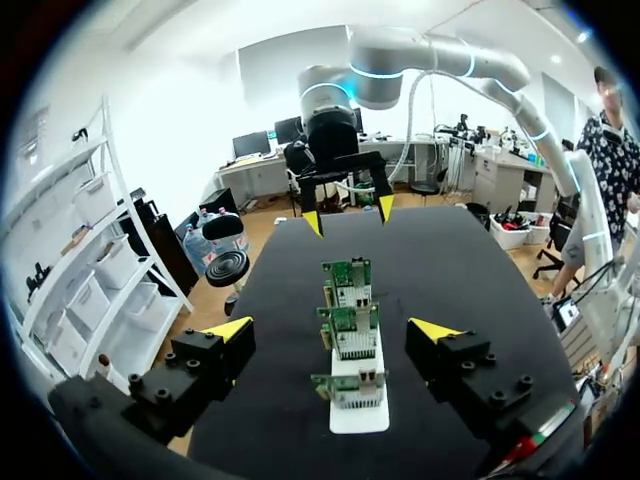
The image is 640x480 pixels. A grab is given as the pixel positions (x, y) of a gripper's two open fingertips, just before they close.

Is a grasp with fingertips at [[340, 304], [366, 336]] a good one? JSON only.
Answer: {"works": true}

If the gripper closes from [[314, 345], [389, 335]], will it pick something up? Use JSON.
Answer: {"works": false, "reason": "misses"}

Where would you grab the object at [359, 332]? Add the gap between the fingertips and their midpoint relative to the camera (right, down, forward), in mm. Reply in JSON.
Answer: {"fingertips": [[314, 323], [383, 313]], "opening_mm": 76, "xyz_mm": [21, 81, 218]}

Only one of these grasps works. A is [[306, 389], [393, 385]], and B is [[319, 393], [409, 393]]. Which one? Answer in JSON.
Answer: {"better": "A", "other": "slips"}

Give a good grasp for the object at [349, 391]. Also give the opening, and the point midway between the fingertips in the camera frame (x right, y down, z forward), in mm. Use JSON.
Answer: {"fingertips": [[302, 382], [398, 379]], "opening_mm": 88, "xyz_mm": [18, 124, 157]}

